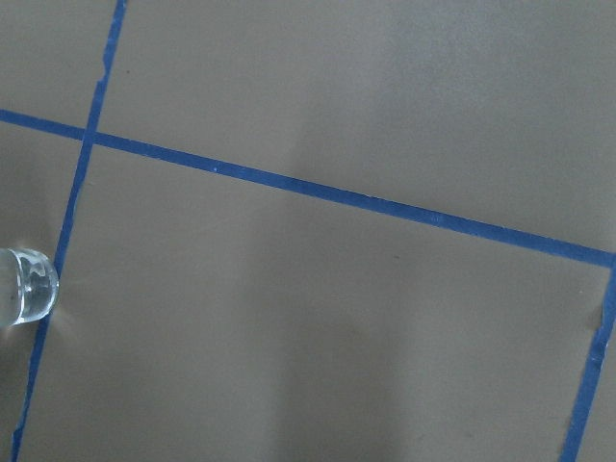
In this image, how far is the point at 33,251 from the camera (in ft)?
1.188

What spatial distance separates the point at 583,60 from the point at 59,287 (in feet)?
1.388

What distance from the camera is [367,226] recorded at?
0.318 metres

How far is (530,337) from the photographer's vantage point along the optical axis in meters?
0.296

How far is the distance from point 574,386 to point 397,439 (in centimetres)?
12.2

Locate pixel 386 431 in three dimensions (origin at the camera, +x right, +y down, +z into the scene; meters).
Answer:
(0.054, 0.142, 0.313)

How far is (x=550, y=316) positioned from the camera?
29.4 centimetres

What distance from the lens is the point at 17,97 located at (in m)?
0.375

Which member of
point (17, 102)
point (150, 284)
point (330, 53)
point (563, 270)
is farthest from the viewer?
point (17, 102)

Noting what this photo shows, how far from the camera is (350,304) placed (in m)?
0.319

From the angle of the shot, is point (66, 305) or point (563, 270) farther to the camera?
point (66, 305)

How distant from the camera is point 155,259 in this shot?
348 millimetres

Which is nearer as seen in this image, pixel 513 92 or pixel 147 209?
pixel 513 92

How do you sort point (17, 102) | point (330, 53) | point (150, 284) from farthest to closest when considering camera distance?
1. point (17, 102)
2. point (150, 284)
3. point (330, 53)

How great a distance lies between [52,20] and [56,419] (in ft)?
1.082

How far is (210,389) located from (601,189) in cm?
30.8

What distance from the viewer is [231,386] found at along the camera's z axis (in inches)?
13.19

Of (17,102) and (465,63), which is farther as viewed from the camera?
(17,102)

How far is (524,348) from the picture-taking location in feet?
0.974

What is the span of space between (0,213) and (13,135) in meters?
0.067

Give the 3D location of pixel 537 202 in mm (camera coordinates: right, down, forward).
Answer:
(152, -18, 297)

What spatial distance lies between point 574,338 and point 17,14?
0.500 m

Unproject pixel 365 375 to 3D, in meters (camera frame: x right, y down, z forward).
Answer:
(0.040, 0.104, 0.316)
